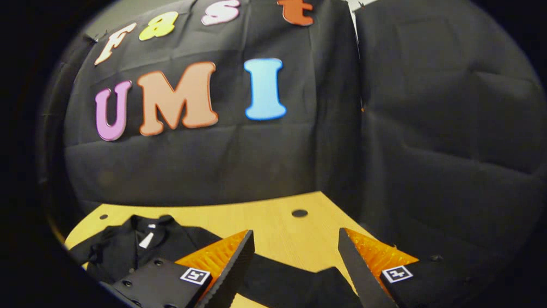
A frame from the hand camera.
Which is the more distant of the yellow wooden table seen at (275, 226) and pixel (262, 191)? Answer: Pixel (262, 191), it's more distant.
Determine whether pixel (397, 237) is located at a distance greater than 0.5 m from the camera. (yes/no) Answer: Yes
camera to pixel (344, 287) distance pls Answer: 23.2 cm.
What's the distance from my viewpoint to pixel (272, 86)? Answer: About 75.4 cm from the camera.
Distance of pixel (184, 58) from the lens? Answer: Estimated at 64.6 cm.
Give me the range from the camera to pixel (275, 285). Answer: Pixel (275, 285) sits about 26.5 cm away.
